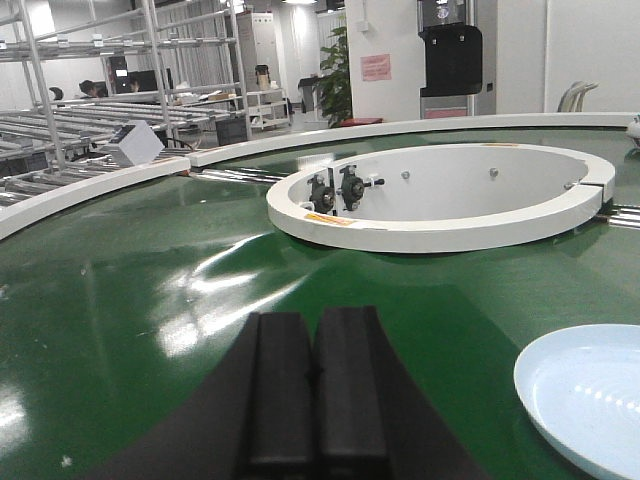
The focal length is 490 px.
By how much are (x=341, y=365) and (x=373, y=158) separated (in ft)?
3.517

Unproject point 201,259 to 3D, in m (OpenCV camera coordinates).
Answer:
(-0.155, 0.059, 0.713)

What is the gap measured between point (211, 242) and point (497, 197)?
668 millimetres

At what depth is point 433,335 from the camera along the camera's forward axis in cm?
46.4

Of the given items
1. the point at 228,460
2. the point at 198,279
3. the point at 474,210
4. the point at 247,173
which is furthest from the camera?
the point at 247,173

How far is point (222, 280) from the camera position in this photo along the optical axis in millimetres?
633

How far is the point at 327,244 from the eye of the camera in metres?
0.693

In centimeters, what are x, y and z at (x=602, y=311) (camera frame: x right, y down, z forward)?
(27.9, 8.8, 47.3)

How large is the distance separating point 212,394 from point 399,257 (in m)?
0.569

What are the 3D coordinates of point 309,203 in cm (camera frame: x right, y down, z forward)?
(0.2, -3.0, 98.7)

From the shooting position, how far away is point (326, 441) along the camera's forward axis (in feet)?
0.262

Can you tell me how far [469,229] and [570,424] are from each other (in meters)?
0.313

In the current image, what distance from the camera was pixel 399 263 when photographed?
625 millimetres

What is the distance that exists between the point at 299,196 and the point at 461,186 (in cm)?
41.5

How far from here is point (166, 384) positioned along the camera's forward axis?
0.434 meters

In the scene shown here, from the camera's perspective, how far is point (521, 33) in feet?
10.436

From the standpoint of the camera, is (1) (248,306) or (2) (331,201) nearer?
(1) (248,306)

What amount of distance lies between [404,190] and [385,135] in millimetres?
516

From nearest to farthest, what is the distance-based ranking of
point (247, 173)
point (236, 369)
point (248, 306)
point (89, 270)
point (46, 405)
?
point (236, 369) < point (46, 405) < point (248, 306) < point (89, 270) < point (247, 173)

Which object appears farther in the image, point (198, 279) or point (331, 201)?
point (331, 201)

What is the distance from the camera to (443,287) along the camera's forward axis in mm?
552

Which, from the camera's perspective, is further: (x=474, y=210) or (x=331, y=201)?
(x=474, y=210)

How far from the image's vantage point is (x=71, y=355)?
498 millimetres
